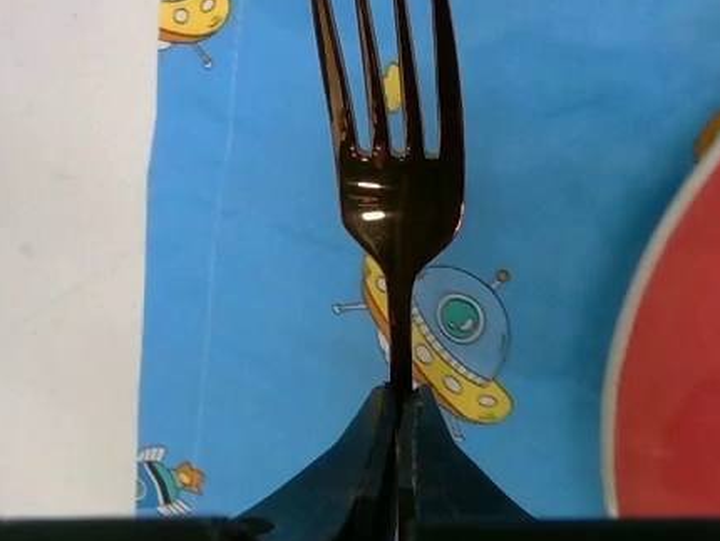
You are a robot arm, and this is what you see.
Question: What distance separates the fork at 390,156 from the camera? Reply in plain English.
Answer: The image puts the fork at 390,156 at a depth of 0.12 meters.

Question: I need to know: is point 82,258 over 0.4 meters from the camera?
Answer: no

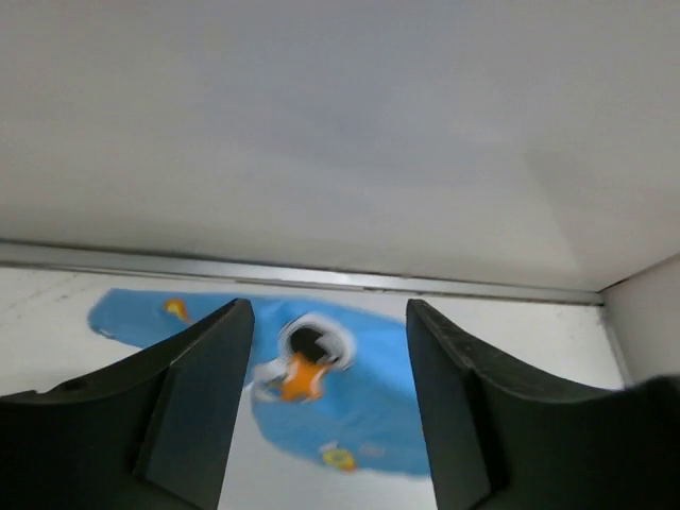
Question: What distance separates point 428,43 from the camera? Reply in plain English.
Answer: The image puts point 428,43 at a depth of 0.29 meters.

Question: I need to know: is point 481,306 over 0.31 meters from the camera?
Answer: yes

